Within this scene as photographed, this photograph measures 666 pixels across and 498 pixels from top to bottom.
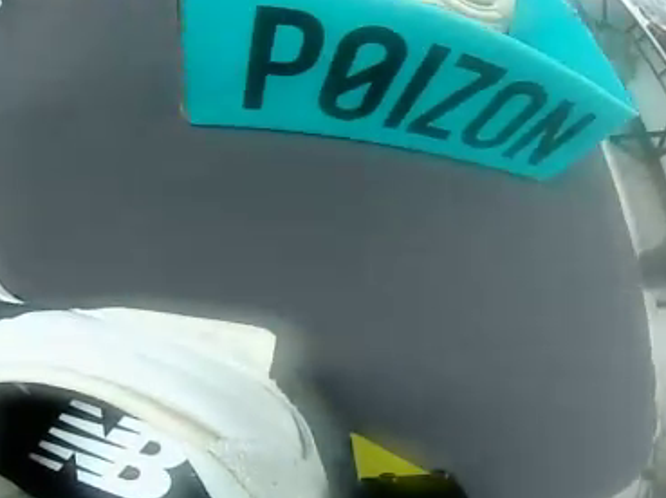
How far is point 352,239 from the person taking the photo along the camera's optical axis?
30.8 cm

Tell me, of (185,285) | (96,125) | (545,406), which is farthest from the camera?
(545,406)

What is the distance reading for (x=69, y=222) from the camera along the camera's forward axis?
0.248 m

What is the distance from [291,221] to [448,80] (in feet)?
0.547

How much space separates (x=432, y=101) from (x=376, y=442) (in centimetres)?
27.2

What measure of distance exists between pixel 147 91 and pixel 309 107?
0.157 metres

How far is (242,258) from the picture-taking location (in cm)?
27.7

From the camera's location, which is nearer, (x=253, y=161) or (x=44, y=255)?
(x=44, y=255)

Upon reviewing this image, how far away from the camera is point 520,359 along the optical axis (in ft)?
1.038

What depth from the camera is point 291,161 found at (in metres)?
0.318

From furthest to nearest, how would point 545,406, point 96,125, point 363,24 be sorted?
1. point 545,406
2. point 96,125
3. point 363,24

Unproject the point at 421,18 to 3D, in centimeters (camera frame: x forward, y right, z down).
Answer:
(21.2, 5.7, -15.2)

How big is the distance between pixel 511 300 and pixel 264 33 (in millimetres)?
308

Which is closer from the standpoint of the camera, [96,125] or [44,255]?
[44,255]

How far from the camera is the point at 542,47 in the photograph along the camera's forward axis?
389 millimetres

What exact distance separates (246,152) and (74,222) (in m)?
0.153

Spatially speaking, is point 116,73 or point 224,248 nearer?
point 224,248

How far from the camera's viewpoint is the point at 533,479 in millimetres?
280

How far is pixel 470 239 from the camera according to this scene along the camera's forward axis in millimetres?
343

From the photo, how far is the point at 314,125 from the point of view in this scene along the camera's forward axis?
318 mm

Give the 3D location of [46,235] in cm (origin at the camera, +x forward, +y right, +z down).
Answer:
(23.9, -22.5, -1.9)

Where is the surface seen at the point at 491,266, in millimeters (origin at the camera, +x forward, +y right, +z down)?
(340, 150, 13)
